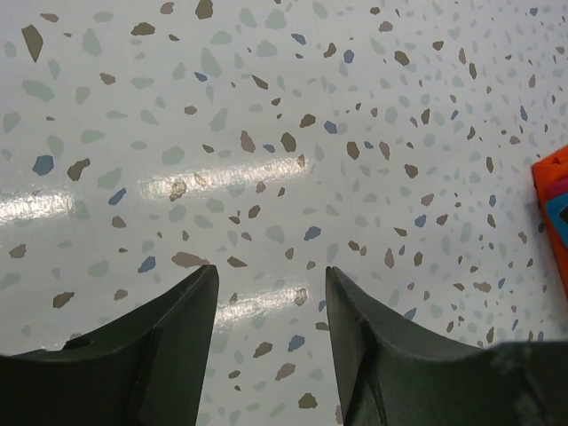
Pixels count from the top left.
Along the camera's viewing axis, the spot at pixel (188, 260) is 285 millimeters out.
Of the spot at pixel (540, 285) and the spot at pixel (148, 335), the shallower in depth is the spot at pixel (148, 335).
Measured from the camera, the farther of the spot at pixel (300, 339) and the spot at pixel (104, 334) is the spot at pixel (300, 339).
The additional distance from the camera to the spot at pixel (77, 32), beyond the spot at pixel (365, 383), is 184 millimeters.
